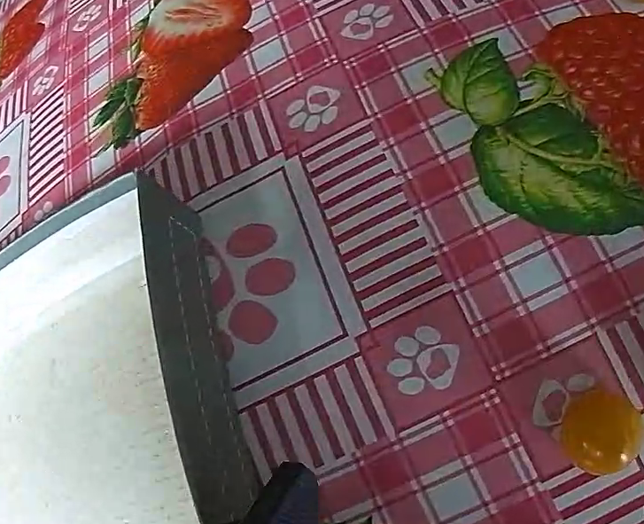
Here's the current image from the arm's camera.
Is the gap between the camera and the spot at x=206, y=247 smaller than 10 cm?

No.

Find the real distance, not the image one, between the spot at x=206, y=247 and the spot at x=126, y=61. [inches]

It's about 4.7 in.

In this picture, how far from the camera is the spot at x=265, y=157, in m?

Somewhere near 0.183 m.

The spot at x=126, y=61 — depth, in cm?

I'd say 23.3 cm.

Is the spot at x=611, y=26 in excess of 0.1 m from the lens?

Yes.

